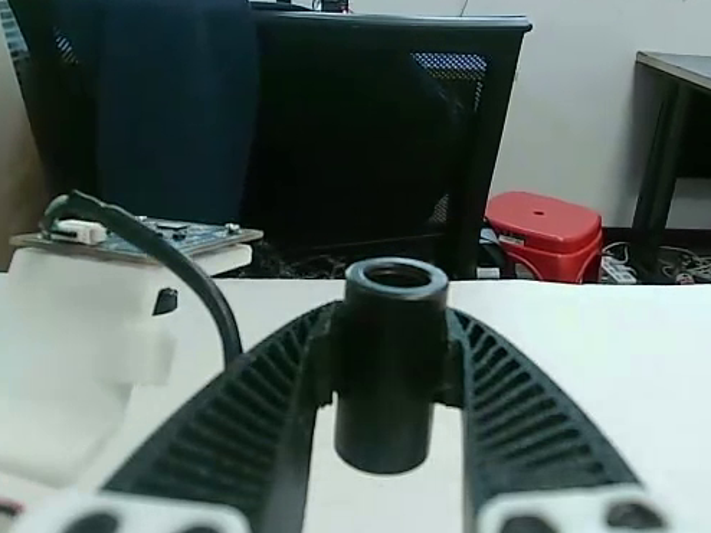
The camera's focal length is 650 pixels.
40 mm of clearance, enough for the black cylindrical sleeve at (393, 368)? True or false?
True.
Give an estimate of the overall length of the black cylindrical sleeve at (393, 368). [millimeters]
45 mm.
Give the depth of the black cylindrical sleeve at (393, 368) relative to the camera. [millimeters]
128 mm.
